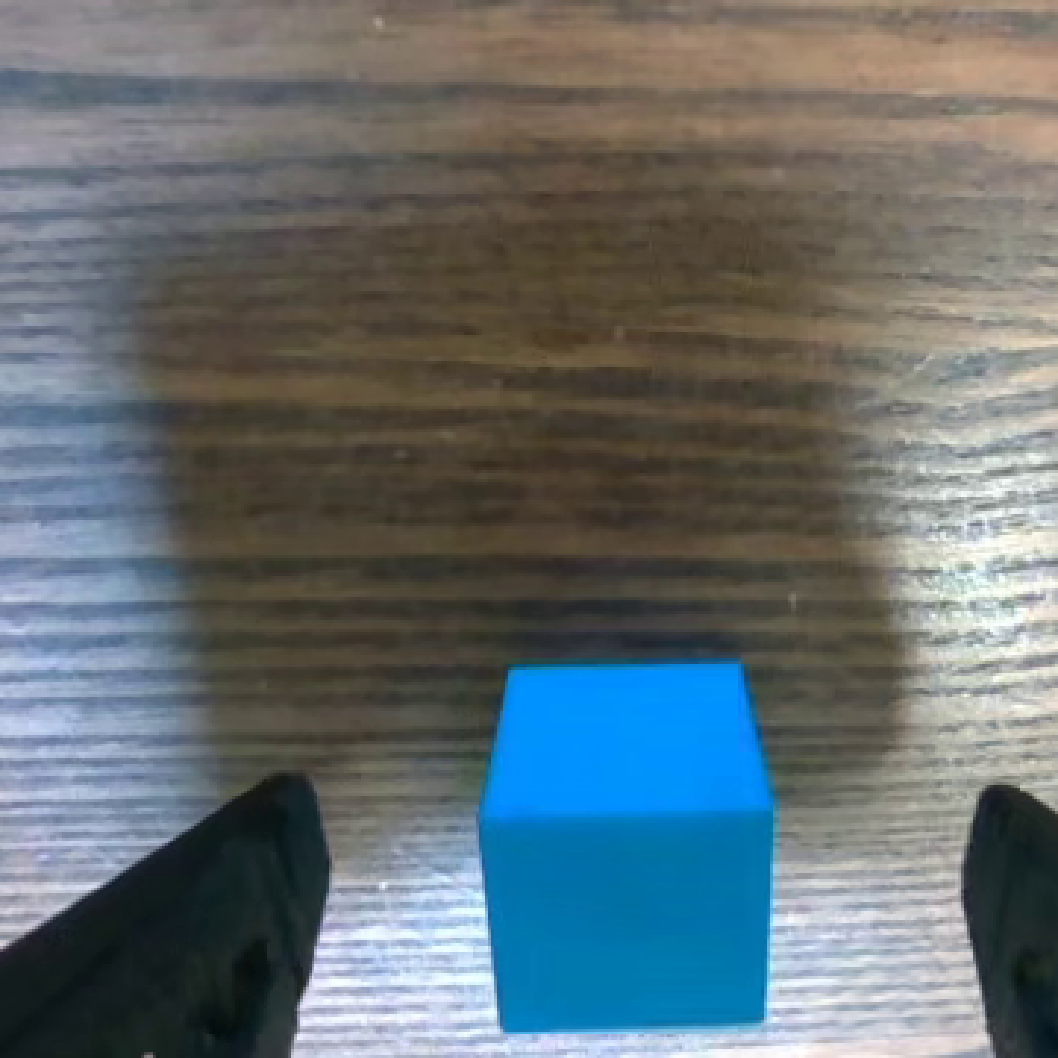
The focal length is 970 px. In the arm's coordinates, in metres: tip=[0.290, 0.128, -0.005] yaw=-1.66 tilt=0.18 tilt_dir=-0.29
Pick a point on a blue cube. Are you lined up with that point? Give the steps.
Blue cube: at (627, 841)
Going straight down, the gripper lands at: (642, 834)
Offset right in the image ≈ -0.002 m
Offset up in the image ≈ 0.009 m
Image right, in the arm's axes = (cos(yaw), sin(yaw)) = (cos(-1.66), sin(-1.66)) = (-0.089, -0.996)
Image up, in the arm's axes = (-sin(yaw), cos(yaw)) = (0.996, -0.089)
Move = offset right × image right + offset up × image up = -0.002 × (-0.089, -0.996) + 0.009 × (0.996, -0.089) = (0.009, 0.001) m
Target = tip + move = (0.290, 0.128) + (0.009, 0.001) = (0.299, 0.129) m
Length of the move = √(0.009² + 0.001²) = 0.009 m
Lined up (within 0.02 m)? 0.009 < 0.02, so yes
